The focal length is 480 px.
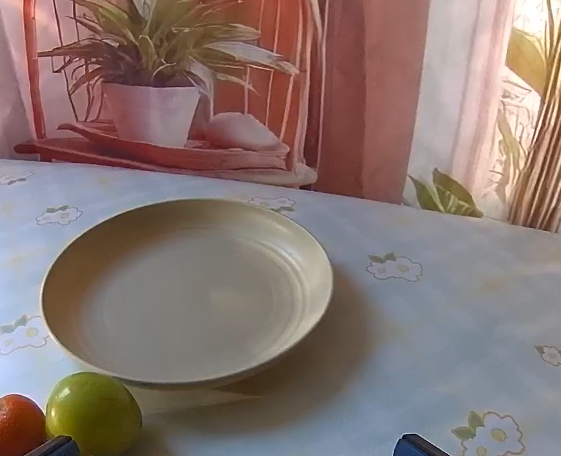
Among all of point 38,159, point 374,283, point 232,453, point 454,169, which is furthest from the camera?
point 38,159

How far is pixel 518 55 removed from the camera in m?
0.473

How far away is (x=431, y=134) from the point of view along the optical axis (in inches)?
21.67

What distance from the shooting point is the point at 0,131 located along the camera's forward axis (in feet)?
2.203

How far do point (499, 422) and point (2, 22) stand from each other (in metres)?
0.740

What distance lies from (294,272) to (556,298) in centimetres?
22.4

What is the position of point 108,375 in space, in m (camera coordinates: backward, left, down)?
(-0.224, 0.087, 0.072)

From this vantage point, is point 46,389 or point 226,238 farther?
point 226,238

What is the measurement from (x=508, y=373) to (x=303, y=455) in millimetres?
151

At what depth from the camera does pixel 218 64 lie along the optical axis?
0.552m

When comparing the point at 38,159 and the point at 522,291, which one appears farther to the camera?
the point at 38,159

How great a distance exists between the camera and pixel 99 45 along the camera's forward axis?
0.570 m

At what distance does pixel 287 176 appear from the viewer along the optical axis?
612 millimetres

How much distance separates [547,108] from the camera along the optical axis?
0.488m

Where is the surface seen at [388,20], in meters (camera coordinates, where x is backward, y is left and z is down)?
(-0.490, -0.121, -0.232)

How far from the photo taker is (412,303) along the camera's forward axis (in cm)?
33.9

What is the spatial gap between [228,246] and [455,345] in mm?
186

